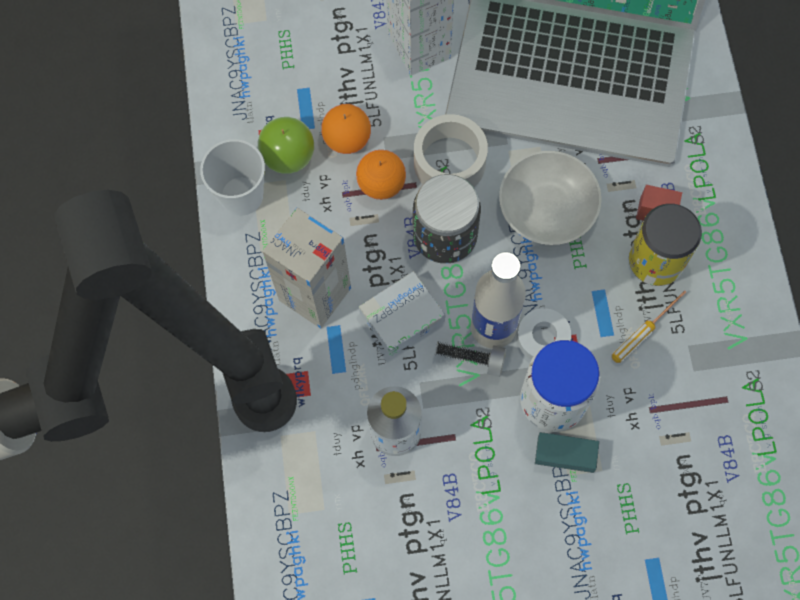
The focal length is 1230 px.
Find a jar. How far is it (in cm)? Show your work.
Pixel: (559, 385)
Opposite edges: (528, 370), (591, 401)
Apparent size = √((591 - 528)² + (401 - 370)²) = 70 px
Real size ≈ 8.1 cm
Distance = focal length × real size / apparent size = 1230 × 8.1 / 70 = 142.3 cm
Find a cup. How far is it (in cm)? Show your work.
Pixel: (234, 175)
Opposite edges: (213, 146), (261, 202)
Apparent size = √((261 - 213)² + (202 - 146)²) = 74 px
Real size ≈ 9.6 cm
Distance = focal length × real size / apparent size = 1230 × 9.6 / 74 = 159.6 cm
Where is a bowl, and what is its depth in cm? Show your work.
Pixel: (550, 197)
Opposite edges: (515, 163), (585, 232)
Apparent size = √((585 - 515)² + (232 - 163)²) = 98 px
Real size ≈ 13.2 cm
Distance = focal length × real size / apparent size = 1230 × 13.2 / 98 = 165.7 cm
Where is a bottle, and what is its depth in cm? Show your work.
Pixel: (498, 303)
Opposite edges: (475, 296), (522, 305)
Apparent size = √((522 - 475)² + (305 - 296)²) = 48 px
Real size ≈ 5.7 cm
Distance = focal length × real size / apparent size = 1230 × 5.7 / 48 = 146.1 cm
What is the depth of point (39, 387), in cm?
112.4
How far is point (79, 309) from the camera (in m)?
1.01
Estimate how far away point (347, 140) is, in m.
1.63
